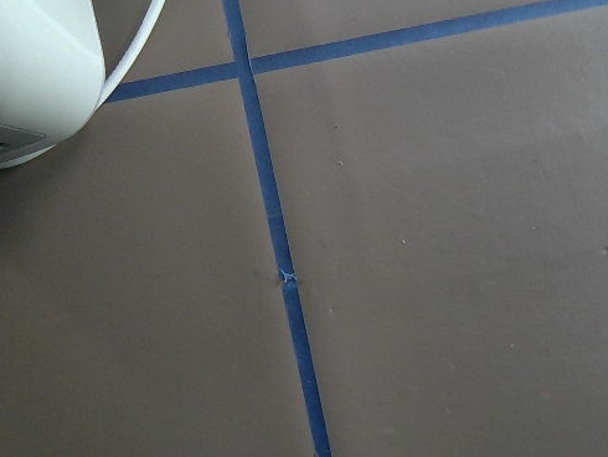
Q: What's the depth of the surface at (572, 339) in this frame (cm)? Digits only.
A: 37.8
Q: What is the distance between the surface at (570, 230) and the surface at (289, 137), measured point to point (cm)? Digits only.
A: 19.1
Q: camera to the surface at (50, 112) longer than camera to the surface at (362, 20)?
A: No
